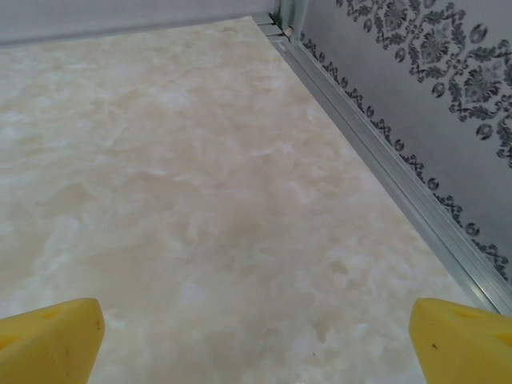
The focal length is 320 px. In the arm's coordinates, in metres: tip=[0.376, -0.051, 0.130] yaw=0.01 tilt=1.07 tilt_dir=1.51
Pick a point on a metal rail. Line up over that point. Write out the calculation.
Metal rail: pixel (376, 151)
Going straight down, the gripper lands at: (232, 365)
Offset right in the image ≈ 0.137 m
Offset up in the image ≈ 0.193 m
Image right, in the arm's axes = (cos(yaw), sin(yaw)) = (cos(0.01), sin(0.01)) = (1.000, 0.010)
Image up, in the arm's axes = (-sin(yaw), cos(yaw)) = (-0.010, 1.000)
Move = offset right × image right + offset up × image up = 0.137 × (1.000, 0.010) + 0.193 × (-0.010, 1.000) = (0.135, 0.194) m
Target = tip + move = (0.376, -0.051) + (0.135, 0.194) = (0.511, 0.143) m
Distance to move = √(0.135² + 0.194²) = 0.236 m
Lined up already (within 0.02 m)? 0.236 ≥ 0.02, so no
